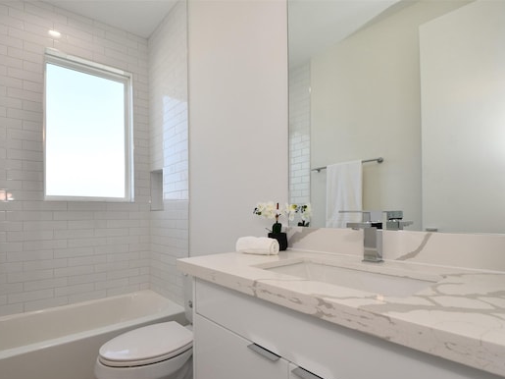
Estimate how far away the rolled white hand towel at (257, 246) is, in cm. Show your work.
Edge pixels: (235, 244), (279, 247)
Real size ≈ 19.9 cm
Apparent size = sqrt((279 - 235)^2 + (247 - 244)^2) = 44 px
Focal length ≈ 270 px
Distance from the camera = focal length * real size / apparent size = 270 * 19.9 / 44 = 122.1 cm
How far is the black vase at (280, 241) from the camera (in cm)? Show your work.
Edge pixels: (267, 236), (287, 236)
Real size ≈ 9.8 cm
Apparent size = 287 - 267 = 20 px
Distance from the camera = focal length * real size / apparent size = 270 * 9.8 / 20 = 132.3 cm
